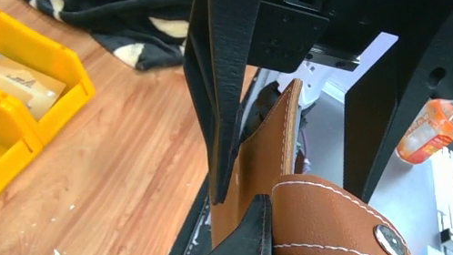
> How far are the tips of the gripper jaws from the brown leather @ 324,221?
0.058 meters
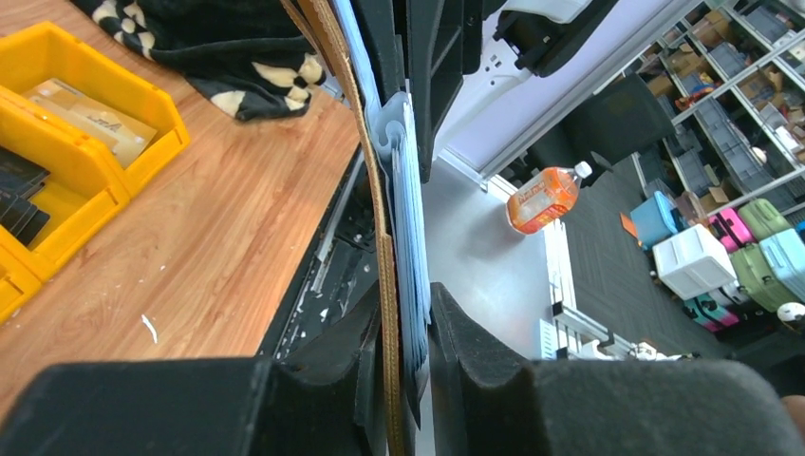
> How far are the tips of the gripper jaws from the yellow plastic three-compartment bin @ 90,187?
0.447 meters
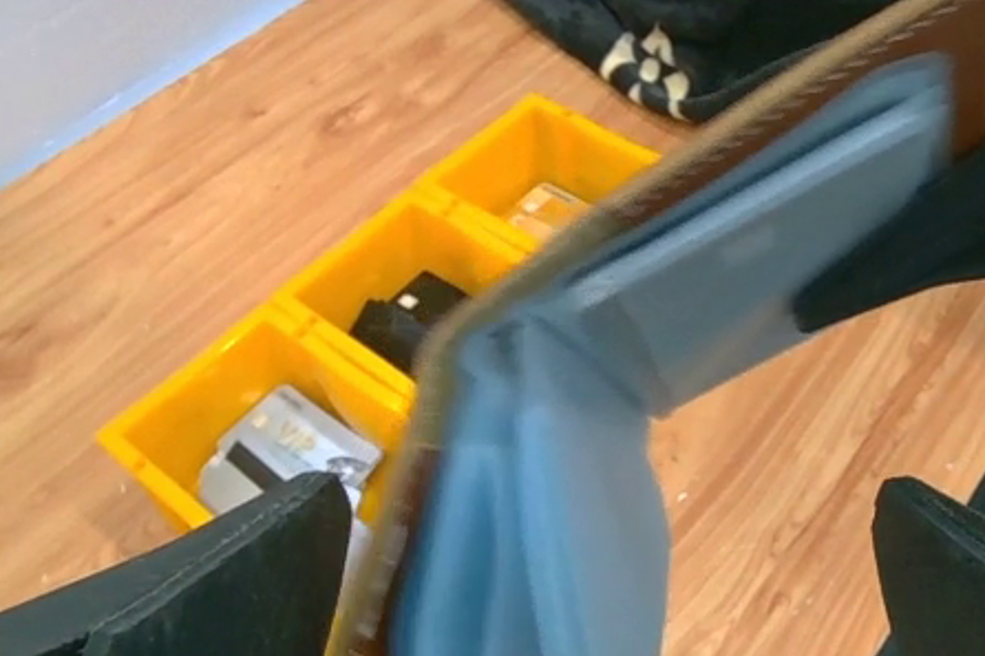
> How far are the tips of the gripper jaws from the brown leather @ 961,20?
0.082 meters
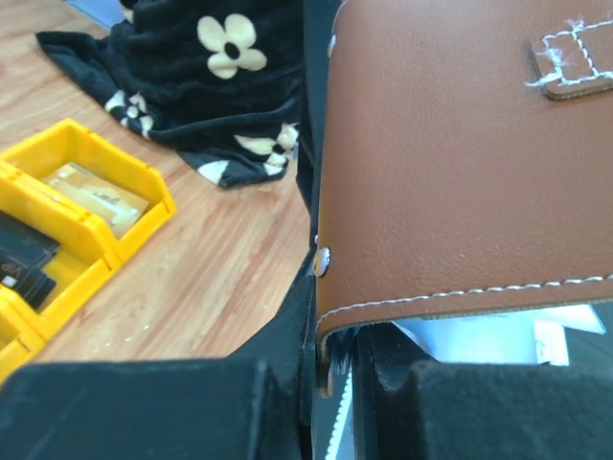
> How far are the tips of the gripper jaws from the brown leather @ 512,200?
0.075 meters
